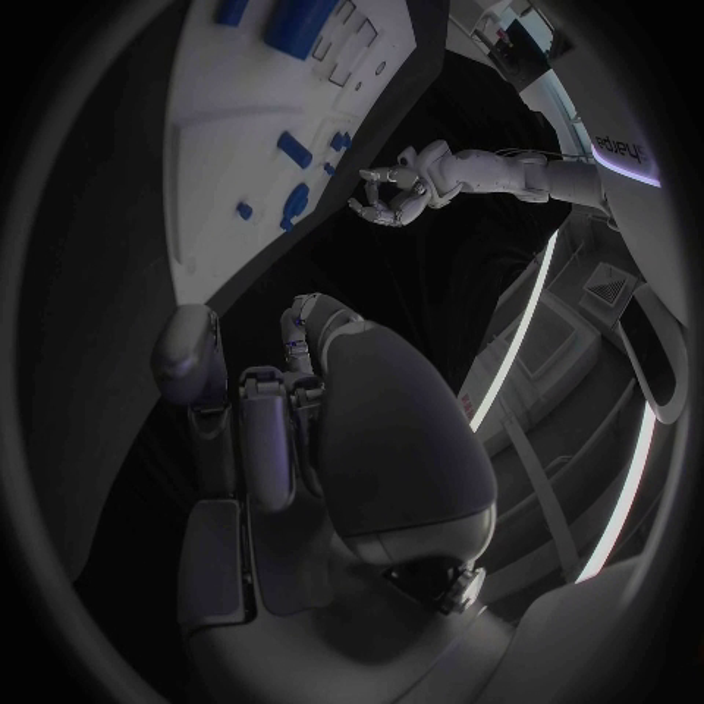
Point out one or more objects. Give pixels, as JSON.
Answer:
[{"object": "board", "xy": [250, 119]}]

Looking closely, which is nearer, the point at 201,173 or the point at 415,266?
the point at 201,173

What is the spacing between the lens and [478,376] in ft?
12.98

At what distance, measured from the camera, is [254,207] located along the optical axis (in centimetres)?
19.7

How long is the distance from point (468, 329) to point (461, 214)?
0.59m

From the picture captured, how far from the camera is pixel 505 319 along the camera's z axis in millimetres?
3791

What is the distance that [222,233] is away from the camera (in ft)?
0.56

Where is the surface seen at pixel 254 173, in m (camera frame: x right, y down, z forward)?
(-0.091, -0.139, 0.151)

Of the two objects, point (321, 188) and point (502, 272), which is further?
point (502, 272)

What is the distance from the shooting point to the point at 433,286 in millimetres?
978

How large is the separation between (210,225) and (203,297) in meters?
0.10

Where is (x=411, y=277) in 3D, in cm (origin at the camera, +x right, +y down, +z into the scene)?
(31.9, -29.5, 93.0)

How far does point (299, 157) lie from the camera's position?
0.15m

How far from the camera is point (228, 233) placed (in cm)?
18.1

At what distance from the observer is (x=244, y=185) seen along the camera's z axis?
0.15 metres

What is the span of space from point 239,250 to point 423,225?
0.91 m

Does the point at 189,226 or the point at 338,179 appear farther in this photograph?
the point at 338,179

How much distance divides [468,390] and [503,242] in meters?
3.62
